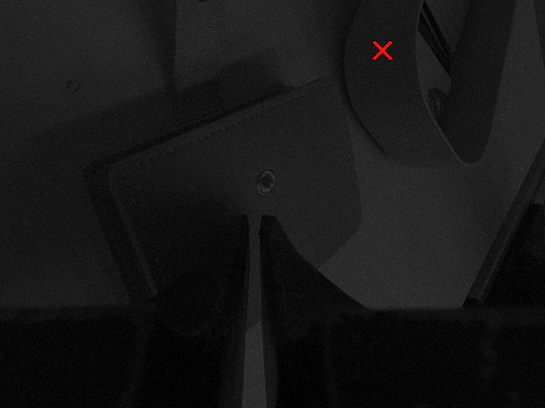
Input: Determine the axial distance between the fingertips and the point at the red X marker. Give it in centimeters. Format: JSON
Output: {"value_cm": 9.6}
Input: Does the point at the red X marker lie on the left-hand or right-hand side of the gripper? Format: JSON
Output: {"value": "right"}
